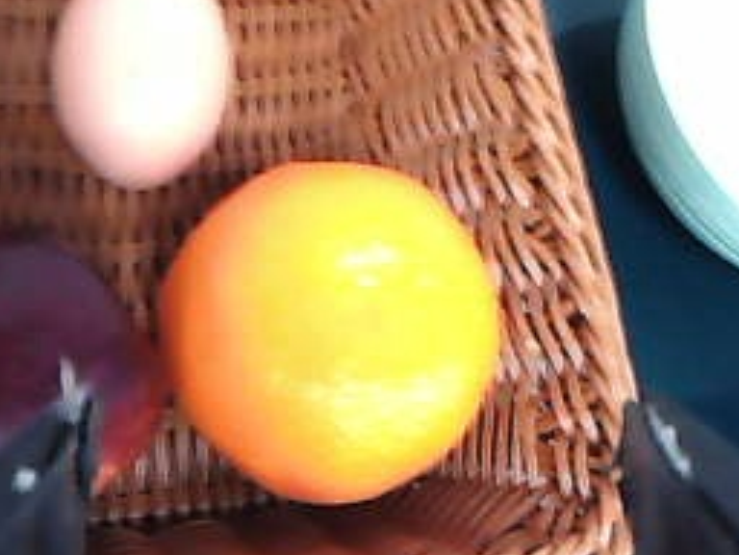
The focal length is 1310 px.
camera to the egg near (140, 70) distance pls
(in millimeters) Depth: 307 millimeters.
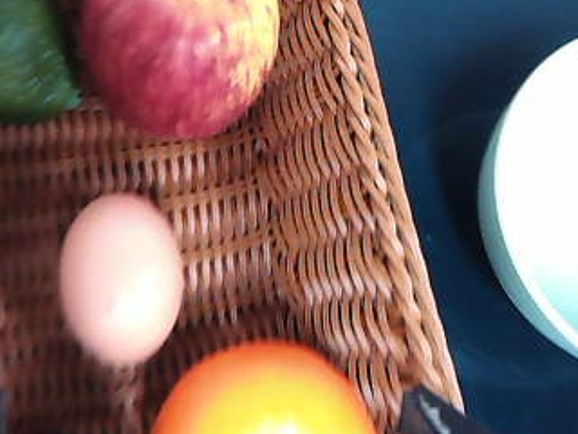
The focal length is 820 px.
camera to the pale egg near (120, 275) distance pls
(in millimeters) Depth: 273 millimeters.
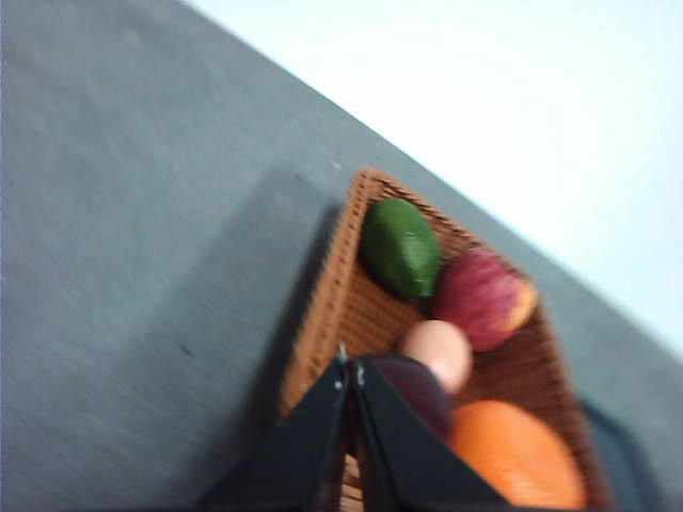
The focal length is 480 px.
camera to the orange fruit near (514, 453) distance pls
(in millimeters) Depth: 230 millimeters.
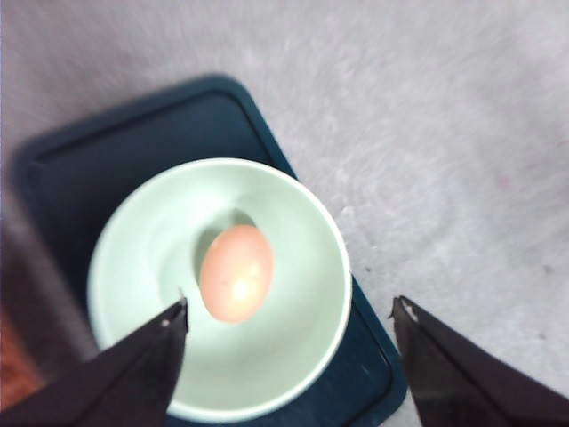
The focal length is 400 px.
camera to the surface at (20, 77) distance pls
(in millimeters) Depth: 263 millimeters.
